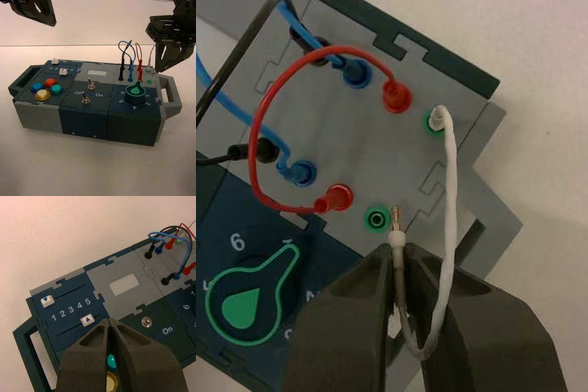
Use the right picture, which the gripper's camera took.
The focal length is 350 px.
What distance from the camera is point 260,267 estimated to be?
16.9cm

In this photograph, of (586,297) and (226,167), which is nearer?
(226,167)

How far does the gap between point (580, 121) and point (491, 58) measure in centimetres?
7.6

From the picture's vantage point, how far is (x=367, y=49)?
16.8 centimetres

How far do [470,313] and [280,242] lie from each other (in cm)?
13.4

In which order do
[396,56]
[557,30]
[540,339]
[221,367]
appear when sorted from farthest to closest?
[557,30], [221,367], [396,56], [540,339]

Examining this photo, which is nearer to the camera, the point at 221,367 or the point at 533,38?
the point at 221,367

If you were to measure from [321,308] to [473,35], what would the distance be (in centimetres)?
22.7

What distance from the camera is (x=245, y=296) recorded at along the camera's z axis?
0.563 feet

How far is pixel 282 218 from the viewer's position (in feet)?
0.61

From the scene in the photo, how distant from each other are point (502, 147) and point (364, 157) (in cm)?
12.3

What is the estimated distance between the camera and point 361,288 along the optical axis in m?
0.09

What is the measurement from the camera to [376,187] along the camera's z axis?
17.7cm

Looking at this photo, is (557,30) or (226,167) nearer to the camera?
(226,167)

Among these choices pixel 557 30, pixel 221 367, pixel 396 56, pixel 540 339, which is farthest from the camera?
pixel 557 30

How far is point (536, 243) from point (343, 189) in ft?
0.53

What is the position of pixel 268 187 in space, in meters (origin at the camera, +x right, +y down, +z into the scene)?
(-0.066, -0.005, 0.183)

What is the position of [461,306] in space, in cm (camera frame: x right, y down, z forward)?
(1.6, 2.6, 8.2)

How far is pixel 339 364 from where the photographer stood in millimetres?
69

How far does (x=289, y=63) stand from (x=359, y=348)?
14.9 cm

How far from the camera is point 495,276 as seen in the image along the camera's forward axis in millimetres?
268

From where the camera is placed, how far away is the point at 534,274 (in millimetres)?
265

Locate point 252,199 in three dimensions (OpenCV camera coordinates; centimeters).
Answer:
(-7.6, 0.2, 18.5)
